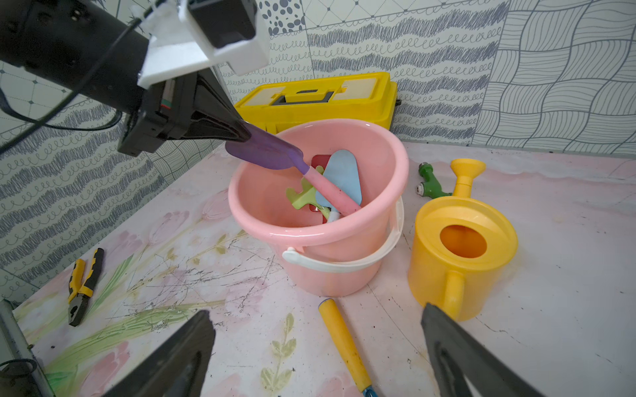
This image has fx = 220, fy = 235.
direct distance the yellow-and-black pliers seen at 83,288–the purple scoop seen at 265,152 (meters):
0.47
the yellow watering can seen at 434,271 z-depth (meters):
0.24
deeper of the purple scoop seen at 265,152 and the yellow-and-black pliers seen at 83,288:
yellow-and-black pliers
3D distance between the pink bucket seen at 330,283 and the blue fork seen at 344,344 (meters):
0.07
the blue fork seen at 344,344 camera range (meters):
0.27
the yellow watering can seen at 434,271 → point 349,61 length (meters):
0.51
point 248,350 z-depth (meters):
0.31
